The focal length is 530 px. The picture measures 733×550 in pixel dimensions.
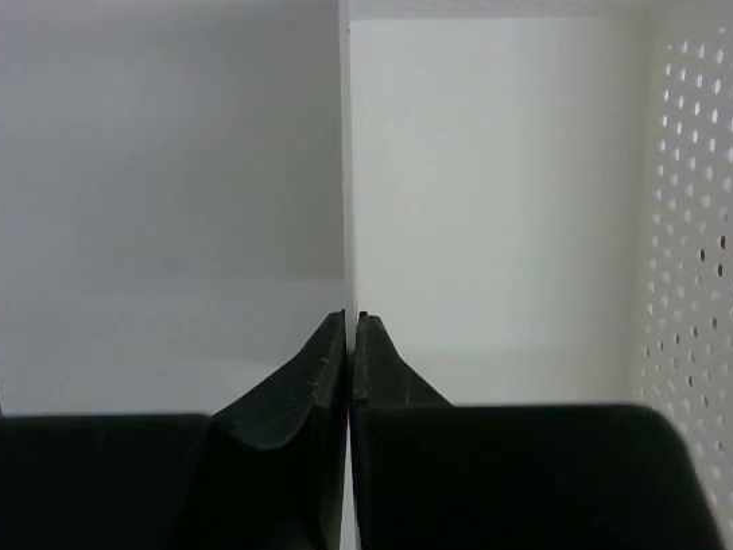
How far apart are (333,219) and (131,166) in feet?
0.41

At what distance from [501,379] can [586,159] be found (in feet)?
0.34

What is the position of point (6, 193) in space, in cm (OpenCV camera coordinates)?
(-22.5, -5.1, 32.9)

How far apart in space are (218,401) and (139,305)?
84 millimetres

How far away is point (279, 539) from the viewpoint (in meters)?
0.06

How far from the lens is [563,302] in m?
0.24

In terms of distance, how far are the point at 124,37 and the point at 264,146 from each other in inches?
3.82

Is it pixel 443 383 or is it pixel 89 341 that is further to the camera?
pixel 89 341

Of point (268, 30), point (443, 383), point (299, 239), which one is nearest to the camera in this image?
point (443, 383)

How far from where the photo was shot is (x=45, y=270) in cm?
34.5

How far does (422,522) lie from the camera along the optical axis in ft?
0.10

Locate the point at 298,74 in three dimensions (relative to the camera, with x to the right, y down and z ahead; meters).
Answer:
(-0.038, -0.112, 0.294)

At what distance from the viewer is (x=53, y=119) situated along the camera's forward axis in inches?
12.23

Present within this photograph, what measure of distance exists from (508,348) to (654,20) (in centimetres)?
15.0

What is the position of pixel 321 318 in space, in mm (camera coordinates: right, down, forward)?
(-29, 28, 341)

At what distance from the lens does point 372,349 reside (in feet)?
0.36

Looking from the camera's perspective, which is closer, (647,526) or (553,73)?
(647,526)

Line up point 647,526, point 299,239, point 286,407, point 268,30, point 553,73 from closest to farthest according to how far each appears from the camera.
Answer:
point 647,526, point 286,407, point 553,73, point 268,30, point 299,239

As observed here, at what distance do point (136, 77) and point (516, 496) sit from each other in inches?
12.90

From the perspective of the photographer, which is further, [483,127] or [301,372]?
[483,127]

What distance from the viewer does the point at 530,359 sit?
24.1 cm

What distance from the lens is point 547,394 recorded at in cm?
24.6

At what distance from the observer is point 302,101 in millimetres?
298
